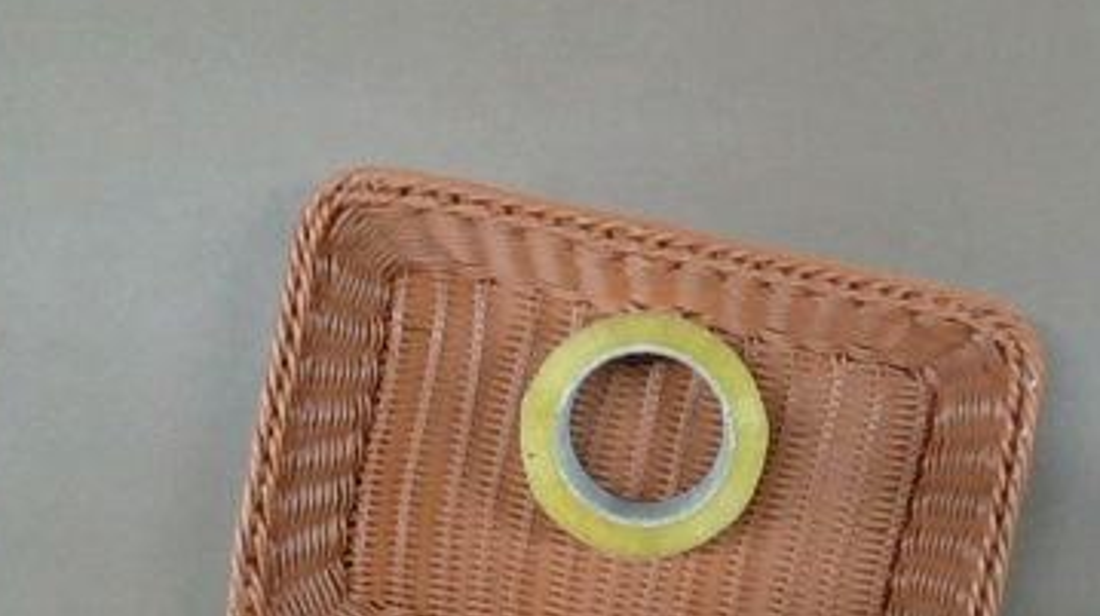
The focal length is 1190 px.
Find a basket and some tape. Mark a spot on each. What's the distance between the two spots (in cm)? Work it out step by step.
Basket: pixel (292, 430), depth: about 55.6 cm
Tape: pixel (644, 436), depth: about 59.7 cm
Offset in the image plane: about 16.5 cm
Depth offset = 59.7 - 55.6 = 4.1 cm
Straight-line distance = sqrt(offset in the image plane^2 + depth offset^2) = sqrt(16.5^2 + 4.1^2) = 17.0 cm
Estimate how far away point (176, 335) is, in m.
0.608
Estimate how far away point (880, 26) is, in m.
0.589
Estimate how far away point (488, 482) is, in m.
0.602
